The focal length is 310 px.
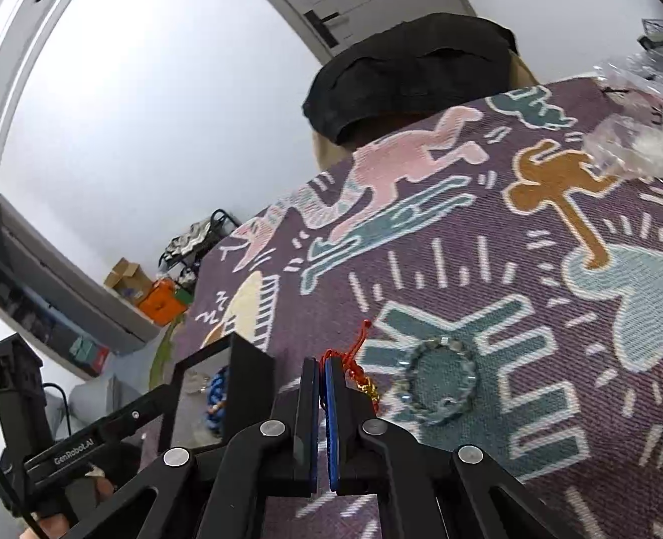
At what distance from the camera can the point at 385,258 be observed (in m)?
0.32

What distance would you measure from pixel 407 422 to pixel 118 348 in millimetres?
3395

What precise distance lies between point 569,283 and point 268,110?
5.475 ft

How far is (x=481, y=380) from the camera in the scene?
0.18 meters

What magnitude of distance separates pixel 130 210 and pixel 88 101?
0.88 m

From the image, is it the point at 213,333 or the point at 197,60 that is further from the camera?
the point at 197,60

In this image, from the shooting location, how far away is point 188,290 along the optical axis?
212.4 cm

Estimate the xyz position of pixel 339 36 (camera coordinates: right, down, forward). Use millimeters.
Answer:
(54, -1172, 1229)

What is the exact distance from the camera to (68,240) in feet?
6.29

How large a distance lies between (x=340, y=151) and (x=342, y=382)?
1.934 ft

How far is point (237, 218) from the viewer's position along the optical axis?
1972 millimetres

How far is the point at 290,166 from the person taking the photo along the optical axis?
173.8 centimetres

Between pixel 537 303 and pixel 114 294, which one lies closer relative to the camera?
pixel 537 303

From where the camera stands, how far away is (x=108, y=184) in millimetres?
1704

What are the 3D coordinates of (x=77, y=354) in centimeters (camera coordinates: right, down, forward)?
(-283.8, 90.7, 249.9)

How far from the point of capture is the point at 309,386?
10.0 cm

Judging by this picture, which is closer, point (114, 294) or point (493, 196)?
point (493, 196)
